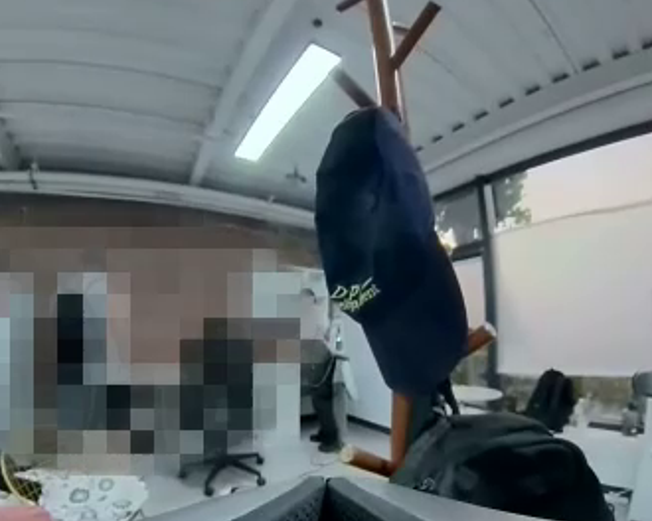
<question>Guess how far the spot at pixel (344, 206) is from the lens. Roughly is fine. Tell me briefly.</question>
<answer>Maybe 299 millimetres.</answer>
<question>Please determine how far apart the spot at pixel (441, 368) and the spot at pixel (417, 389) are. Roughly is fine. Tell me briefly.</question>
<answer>Best guess: 32 millimetres.</answer>
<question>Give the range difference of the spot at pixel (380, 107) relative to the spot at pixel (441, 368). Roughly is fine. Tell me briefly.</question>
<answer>Roughly 40 millimetres.</answer>
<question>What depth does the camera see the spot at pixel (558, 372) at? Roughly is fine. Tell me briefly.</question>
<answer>Around 1821 millimetres.</answer>
